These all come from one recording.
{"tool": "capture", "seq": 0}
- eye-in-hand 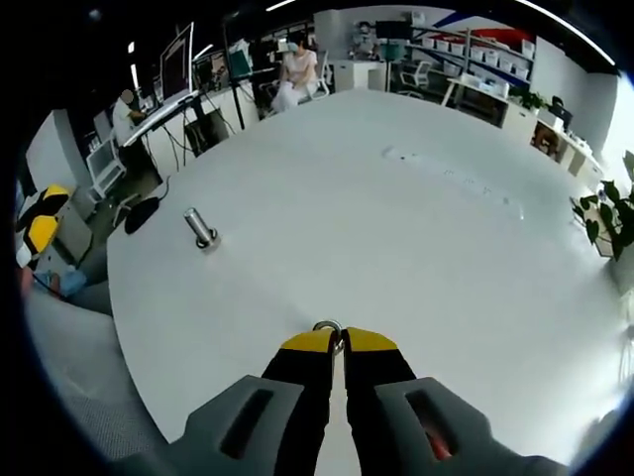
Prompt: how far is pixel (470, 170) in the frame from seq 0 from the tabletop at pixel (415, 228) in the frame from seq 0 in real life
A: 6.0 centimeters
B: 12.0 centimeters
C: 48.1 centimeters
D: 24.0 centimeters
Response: D: 24.0 centimeters

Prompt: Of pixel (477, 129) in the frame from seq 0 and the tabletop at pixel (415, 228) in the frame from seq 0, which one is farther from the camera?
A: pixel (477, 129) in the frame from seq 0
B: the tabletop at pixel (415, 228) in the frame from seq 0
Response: A: pixel (477, 129) in the frame from seq 0

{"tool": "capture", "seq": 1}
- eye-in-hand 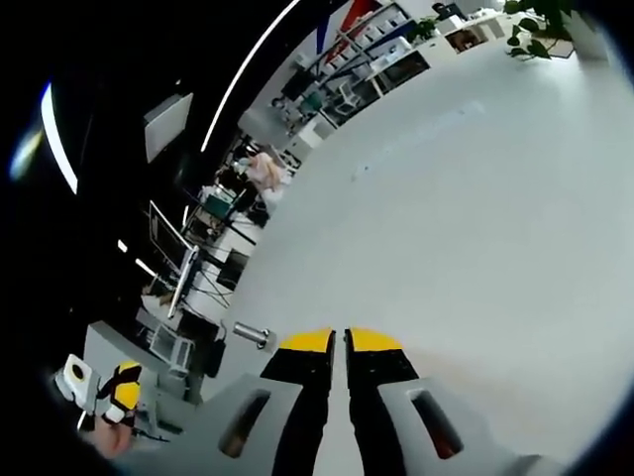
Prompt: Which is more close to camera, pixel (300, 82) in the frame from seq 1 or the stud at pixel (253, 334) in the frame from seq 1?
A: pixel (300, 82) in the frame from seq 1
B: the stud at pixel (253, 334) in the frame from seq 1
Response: B: the stud at pixel (253, 334) in the frame from seq 1

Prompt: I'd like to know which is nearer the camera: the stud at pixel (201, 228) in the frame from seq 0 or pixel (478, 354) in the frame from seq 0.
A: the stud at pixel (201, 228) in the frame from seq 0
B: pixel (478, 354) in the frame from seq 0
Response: B: pixel (478, 354) in the frame from seq 0

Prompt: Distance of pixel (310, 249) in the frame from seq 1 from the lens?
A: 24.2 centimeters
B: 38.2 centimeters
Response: B: 38.2 centimeters

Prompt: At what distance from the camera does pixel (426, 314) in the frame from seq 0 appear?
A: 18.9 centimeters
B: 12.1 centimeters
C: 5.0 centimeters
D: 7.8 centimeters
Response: A: 18.9 centimeters

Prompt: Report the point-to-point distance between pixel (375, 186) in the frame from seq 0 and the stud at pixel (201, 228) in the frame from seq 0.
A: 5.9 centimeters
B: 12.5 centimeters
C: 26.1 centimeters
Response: C: 26.1 centimeters

